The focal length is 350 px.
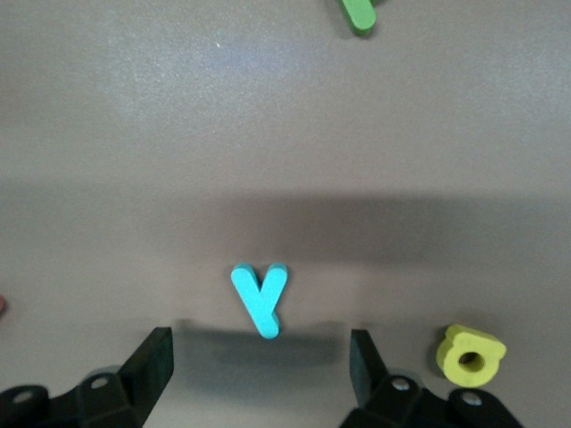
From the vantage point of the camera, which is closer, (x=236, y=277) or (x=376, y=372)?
(x=376, y=372)

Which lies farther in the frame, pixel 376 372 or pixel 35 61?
pixel 35 61

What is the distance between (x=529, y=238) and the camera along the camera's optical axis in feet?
0.483

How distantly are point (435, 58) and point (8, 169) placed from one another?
0.184 metres

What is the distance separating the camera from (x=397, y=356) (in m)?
0.159

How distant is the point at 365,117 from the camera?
14.1 centimetres

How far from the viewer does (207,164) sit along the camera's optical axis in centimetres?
14.6

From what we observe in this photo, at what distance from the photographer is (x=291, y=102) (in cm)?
14.1

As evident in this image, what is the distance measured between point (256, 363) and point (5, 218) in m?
0.131

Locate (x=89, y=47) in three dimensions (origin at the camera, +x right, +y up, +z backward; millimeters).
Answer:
(-79, 67, -139)

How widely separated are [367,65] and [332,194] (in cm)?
5.3

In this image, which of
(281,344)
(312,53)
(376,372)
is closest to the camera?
(376,372)

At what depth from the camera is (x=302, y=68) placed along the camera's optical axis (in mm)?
138

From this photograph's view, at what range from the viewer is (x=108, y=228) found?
15.3 cm

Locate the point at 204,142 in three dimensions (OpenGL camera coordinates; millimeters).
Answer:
(-34, 30, -145)

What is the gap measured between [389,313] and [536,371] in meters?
0.075

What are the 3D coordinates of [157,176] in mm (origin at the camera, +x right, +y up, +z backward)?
(-55, 16, -148)

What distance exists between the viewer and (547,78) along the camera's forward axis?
135 mm

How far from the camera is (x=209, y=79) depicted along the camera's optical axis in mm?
140

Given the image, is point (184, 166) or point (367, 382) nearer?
point (367, 382)

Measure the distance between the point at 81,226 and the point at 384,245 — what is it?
13.4 cm

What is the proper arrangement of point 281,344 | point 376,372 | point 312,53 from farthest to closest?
1. point 281,344
2. point 312,53
3. point 376,372

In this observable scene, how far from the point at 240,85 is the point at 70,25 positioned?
2.83 inches
